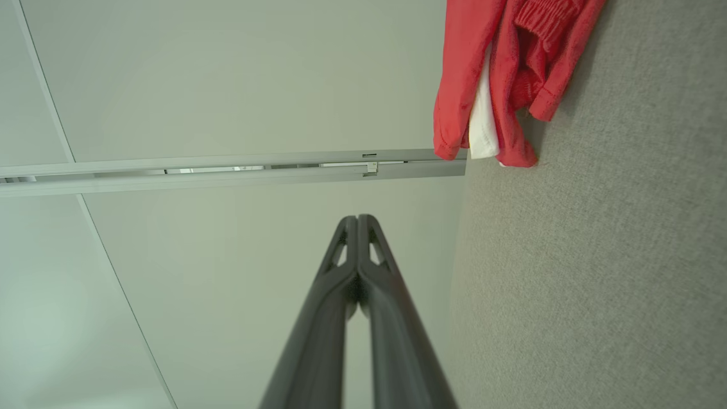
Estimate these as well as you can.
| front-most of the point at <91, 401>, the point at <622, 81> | point at <622, 81> |
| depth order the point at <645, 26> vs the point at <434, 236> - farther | point at <434, 236> |
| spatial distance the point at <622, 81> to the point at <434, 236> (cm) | 70.2 |
